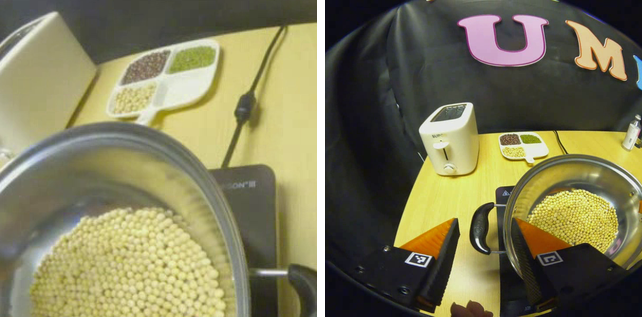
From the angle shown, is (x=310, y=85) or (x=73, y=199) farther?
(x=310, y=85)

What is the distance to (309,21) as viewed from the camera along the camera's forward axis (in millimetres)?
464

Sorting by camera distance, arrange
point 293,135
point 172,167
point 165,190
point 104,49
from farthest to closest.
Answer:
point 104,49 > point 293,135 > point 165,190 > point 172,167

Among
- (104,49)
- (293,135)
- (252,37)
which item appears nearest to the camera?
(293,135)

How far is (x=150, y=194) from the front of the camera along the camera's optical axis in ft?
0.838

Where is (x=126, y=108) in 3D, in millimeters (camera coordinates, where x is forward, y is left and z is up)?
(465, 48, 77)

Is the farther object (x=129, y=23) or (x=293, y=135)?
(x=129, y=23)

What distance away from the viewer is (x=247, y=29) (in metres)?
0.509

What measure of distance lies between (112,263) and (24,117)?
27.3 centimetres

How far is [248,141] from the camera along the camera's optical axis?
36.1 centimetres

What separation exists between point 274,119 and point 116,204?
0.207m

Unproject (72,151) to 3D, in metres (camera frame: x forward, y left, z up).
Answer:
(0.262, 0.069, 0.007)

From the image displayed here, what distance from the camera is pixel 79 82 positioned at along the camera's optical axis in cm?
55.2

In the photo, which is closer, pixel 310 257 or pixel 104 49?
pixel 310 257

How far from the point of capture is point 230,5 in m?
0.476

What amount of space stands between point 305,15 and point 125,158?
40.7 cm

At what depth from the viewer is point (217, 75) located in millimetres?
457

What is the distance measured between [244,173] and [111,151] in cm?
10.7

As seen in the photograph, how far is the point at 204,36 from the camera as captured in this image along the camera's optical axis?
0.538m

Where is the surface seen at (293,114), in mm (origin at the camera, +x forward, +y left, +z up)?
(357, -148, 59)

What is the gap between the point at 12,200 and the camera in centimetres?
28.3

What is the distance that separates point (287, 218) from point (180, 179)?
13.8 cm

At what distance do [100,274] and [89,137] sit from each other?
0.378 ft
